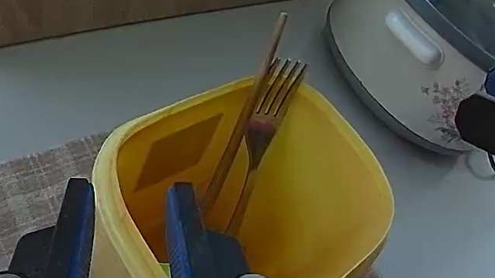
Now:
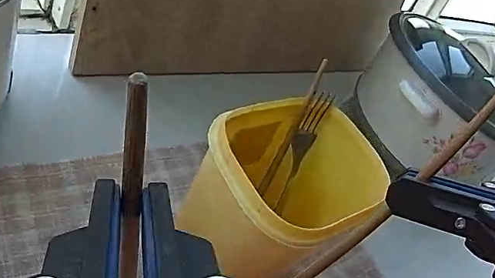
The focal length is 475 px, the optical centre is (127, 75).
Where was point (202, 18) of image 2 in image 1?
out of view
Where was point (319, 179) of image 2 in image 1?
[289, 175]
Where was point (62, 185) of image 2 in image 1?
out of view
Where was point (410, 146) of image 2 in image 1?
[406, 95]
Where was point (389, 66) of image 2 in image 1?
out of view
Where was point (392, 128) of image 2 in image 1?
[379, 67]
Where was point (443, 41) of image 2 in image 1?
out of view
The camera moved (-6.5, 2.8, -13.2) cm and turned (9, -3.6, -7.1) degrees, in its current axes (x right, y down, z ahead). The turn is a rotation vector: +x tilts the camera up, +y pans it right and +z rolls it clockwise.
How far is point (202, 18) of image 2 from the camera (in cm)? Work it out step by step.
In image 1: out of view, so can't triangulate
Estimated depth: about 55.7 cm
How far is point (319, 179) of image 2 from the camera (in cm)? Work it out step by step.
In image 1: (289, 175)
Lens distortion: too large to triangulate
Estimated depth: about 39.2 cm
